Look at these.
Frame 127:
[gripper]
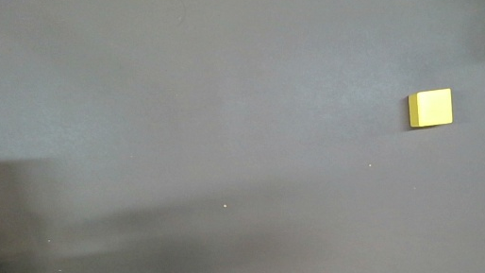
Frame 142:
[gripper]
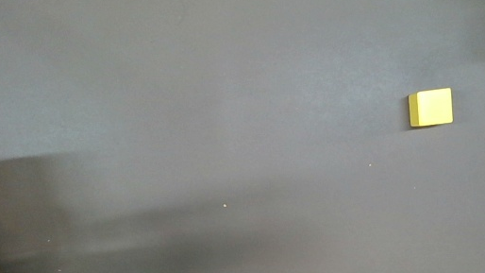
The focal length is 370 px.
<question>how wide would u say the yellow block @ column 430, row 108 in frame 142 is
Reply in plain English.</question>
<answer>About 6.4 centimetres, judging by the image.</answer>
